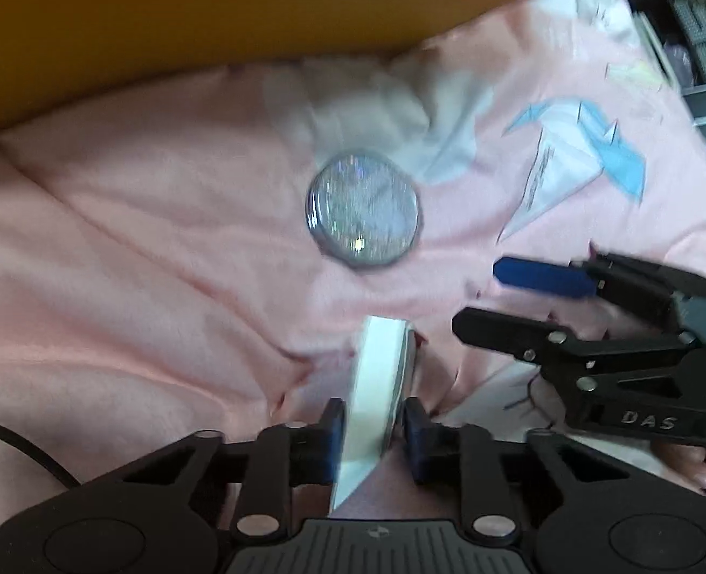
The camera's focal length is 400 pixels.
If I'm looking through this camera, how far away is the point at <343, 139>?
23.0 cm
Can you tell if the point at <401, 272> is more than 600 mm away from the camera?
no
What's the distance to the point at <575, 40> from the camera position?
26.8 cm
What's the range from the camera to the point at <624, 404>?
11.2 cm
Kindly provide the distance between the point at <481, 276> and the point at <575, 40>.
24.2 cm
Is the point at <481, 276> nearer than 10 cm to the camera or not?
no
